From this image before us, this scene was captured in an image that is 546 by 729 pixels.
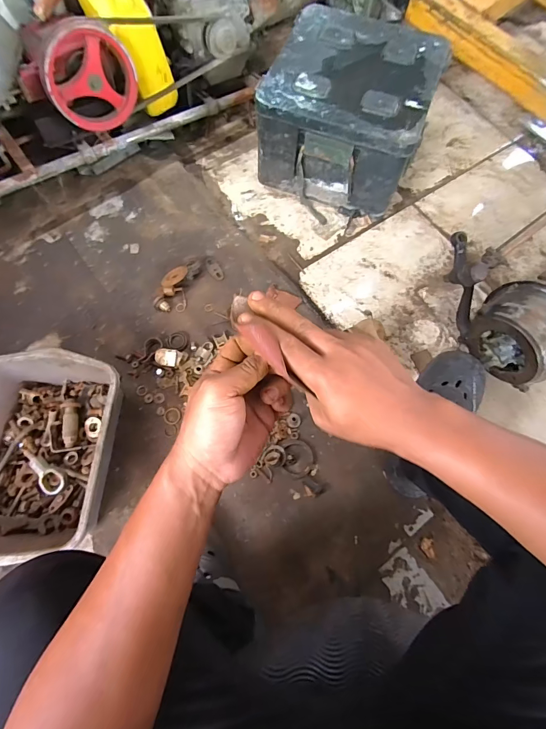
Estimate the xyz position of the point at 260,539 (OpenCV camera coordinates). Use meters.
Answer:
(-0.023, 0.322, 0.670)

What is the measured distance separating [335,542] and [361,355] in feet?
1.705

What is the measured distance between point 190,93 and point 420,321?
80.4cm

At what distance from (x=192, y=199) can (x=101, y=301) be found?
13.45 inches

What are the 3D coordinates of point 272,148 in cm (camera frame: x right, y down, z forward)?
(-0.2, -50.5, 83.4)

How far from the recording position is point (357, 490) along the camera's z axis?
697 millimetres

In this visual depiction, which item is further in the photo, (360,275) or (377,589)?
(360,275)

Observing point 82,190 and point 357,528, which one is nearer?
point 357,528

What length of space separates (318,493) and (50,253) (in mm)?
821

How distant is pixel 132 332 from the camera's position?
81.0 cm

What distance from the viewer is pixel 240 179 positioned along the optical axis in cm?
95.4

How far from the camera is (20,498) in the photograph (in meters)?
0.660

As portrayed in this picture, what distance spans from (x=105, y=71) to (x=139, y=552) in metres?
0.919

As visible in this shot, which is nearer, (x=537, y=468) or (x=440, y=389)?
(x=537, y=468)

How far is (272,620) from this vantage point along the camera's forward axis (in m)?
0.622

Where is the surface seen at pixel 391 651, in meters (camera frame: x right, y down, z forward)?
(0.151, 0.365, 0.466)

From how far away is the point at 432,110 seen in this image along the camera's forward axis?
1.047 meters

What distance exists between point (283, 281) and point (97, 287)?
0.432 m

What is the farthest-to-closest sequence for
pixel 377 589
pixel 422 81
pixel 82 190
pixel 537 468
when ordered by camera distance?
1. pixel 82 190
2. pixel 422 81
3. pixel 377 589
4. pixel 537 468

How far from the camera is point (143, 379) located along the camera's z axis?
0.768 metres

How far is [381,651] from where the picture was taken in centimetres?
46.4

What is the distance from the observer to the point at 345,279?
872 mm

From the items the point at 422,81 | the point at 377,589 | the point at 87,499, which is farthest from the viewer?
the point at 422,81
